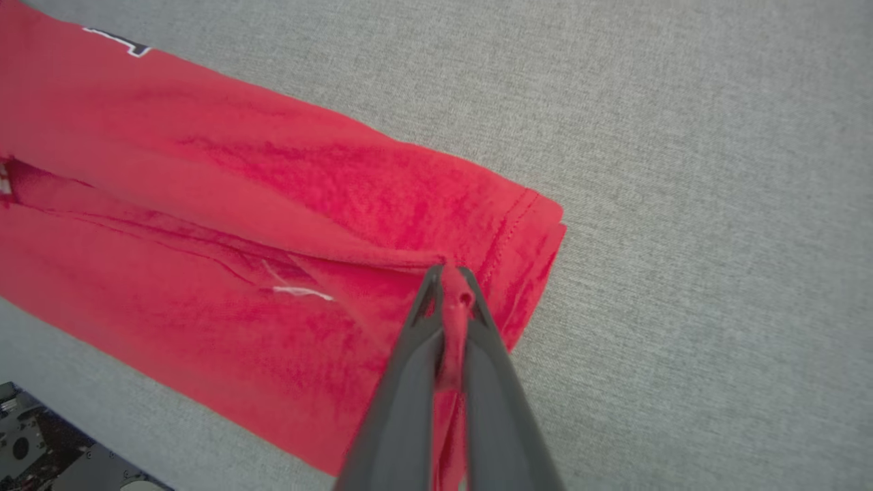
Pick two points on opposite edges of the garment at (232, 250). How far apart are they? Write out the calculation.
True size ~ 14.1 cm
Edge pixels: (180, 391), (289, 97)
Size in the image = sqrt((289 - 180)**2 + (391 - 97)**2) = 314 px
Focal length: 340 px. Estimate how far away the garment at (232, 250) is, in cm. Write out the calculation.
Distance from the camera = focal length * true size / size in the image = 340 * 14.1 / 314 = 15.3 cm
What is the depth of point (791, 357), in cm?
12.1
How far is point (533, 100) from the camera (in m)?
0.148
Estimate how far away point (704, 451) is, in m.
0.120
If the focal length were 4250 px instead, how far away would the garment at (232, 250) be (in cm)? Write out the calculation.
Distance from the camera = focal length * true size / size in the image = 4250 * 14.1 / 314 = 190.8 cm
